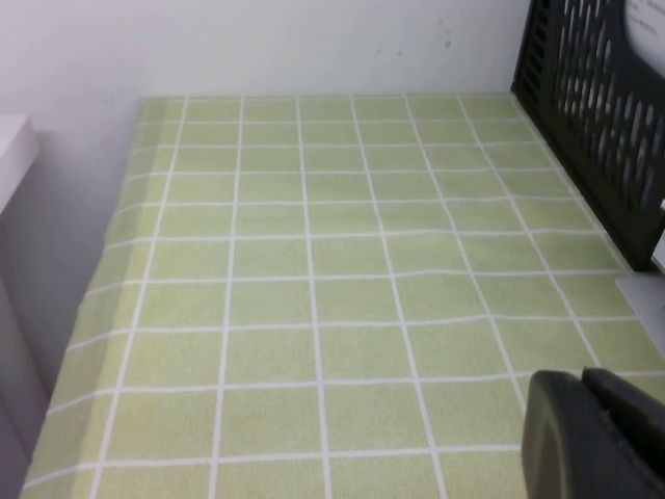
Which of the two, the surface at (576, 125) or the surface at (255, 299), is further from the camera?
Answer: I'd go with the surface at (576, 125).
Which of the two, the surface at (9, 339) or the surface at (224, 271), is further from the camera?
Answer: I'd go with the surface at (9, 339).
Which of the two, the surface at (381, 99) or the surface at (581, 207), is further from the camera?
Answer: I'd go with the surface at (381, 99).
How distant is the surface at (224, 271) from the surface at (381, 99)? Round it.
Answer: That's roughly 28 centimetres.
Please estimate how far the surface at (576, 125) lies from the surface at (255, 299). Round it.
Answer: I'd say 28 centimetres.
